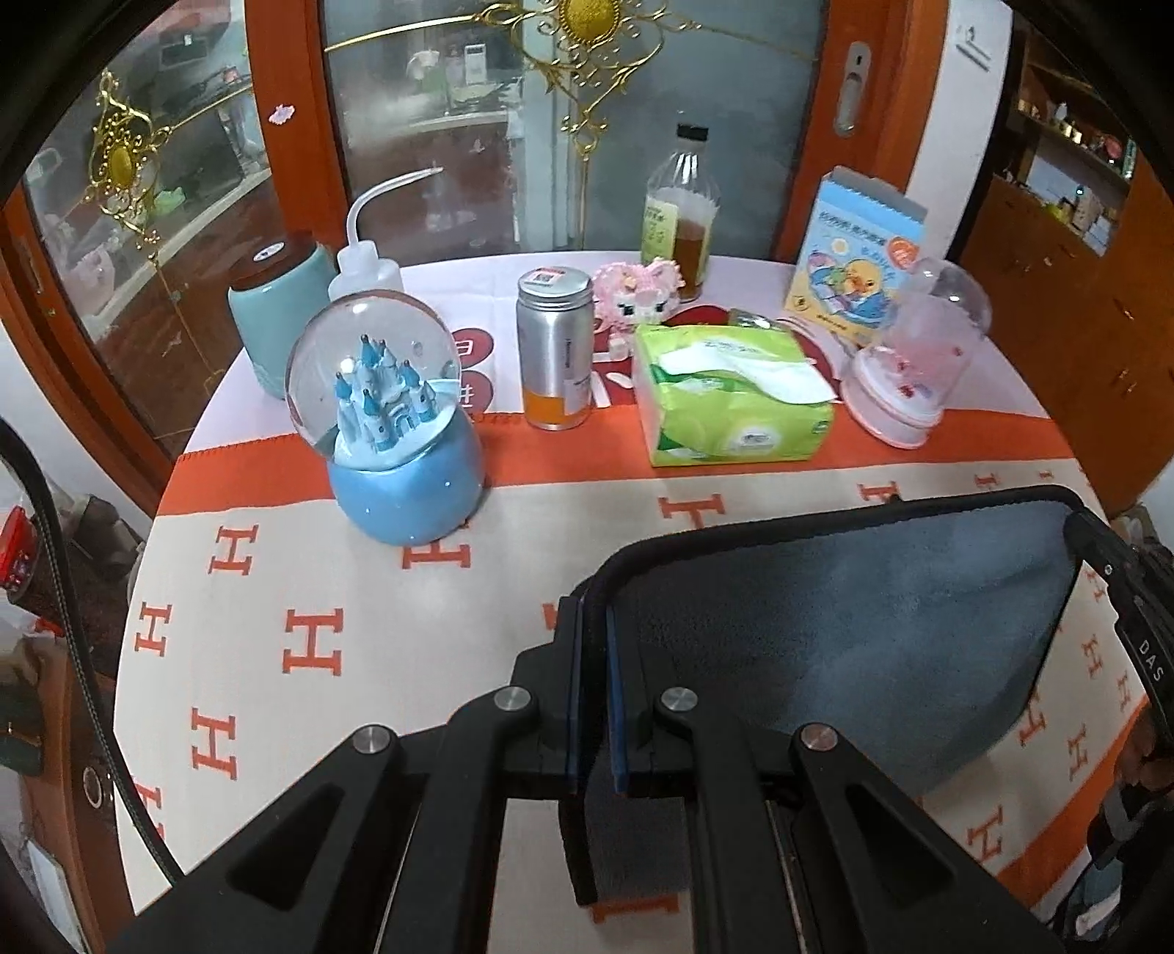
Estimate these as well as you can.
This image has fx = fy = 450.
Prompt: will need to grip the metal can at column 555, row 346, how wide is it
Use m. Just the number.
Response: 0.050

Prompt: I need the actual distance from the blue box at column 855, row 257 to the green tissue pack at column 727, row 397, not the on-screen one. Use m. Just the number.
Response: 0.287

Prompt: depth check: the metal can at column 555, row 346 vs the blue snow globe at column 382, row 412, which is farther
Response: metal can

